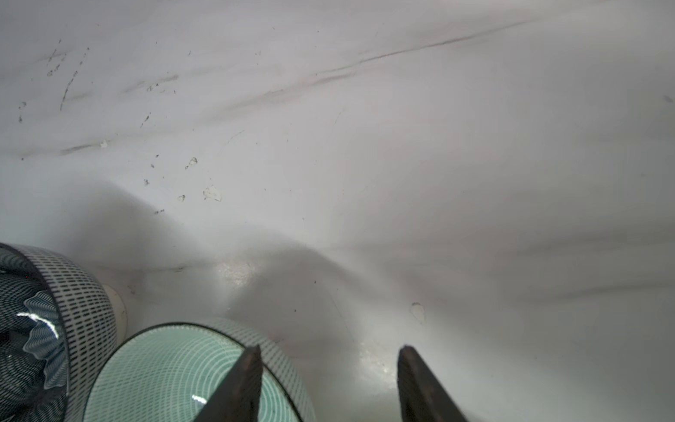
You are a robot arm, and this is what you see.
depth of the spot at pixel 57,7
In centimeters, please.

20.2

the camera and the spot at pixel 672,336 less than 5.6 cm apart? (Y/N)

N.

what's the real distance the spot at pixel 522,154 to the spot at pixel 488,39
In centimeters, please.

5.7

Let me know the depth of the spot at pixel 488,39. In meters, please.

0.147

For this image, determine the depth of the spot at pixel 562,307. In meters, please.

0.141

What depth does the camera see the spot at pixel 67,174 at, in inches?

7.8

